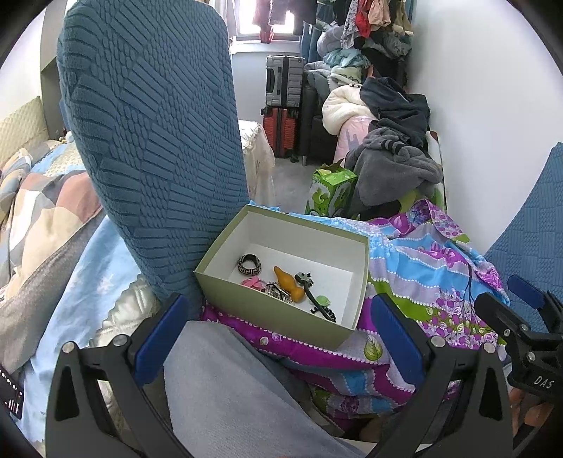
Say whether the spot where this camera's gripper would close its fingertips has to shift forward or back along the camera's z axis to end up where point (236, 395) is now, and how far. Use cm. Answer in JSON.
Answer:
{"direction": "forward", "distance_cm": 4.8}

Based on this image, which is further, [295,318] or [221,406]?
[295,318]

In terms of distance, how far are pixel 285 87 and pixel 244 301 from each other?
1.480 m

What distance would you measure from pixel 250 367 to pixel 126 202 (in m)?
0.233

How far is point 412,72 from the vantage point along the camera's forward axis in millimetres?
954

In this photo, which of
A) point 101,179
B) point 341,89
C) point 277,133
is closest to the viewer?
point 101,179

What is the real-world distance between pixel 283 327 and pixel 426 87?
1.427 meters

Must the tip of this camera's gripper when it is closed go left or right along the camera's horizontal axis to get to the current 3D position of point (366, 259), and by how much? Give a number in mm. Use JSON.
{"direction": "right", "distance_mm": 144}

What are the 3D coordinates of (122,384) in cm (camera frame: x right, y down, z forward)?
(-4.7, 4.6, 4.0)

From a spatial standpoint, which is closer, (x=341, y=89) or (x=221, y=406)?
(x=221, y=406)

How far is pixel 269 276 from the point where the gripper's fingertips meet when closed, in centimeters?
30.0

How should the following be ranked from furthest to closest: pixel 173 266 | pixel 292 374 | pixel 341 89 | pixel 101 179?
pixel 341 89 → pixel 292 374 → pixel 173 266 → pixel 101 179

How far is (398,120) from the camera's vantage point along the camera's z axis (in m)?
0.769

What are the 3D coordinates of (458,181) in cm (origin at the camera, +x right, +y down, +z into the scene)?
(77.5, -21.8, 67.3)

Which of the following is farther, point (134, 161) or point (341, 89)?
point (341, 89)

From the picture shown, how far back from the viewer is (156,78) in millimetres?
175

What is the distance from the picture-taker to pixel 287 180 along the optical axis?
1.486m

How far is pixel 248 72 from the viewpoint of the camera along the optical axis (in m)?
1.676

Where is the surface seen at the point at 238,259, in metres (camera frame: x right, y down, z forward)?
(-0.084, 0.056, 0.441)

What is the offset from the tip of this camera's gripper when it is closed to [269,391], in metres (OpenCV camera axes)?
(-0.010, 0.147, 0.068)

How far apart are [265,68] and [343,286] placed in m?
2.079

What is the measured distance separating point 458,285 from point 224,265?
57.9 centimetres

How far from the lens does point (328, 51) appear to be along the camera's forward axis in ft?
3.779

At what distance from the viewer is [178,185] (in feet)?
0.880

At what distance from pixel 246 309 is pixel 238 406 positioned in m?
0.165

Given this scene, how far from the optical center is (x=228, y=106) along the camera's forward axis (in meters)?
0.357

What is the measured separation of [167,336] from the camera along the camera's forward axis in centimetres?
7.9
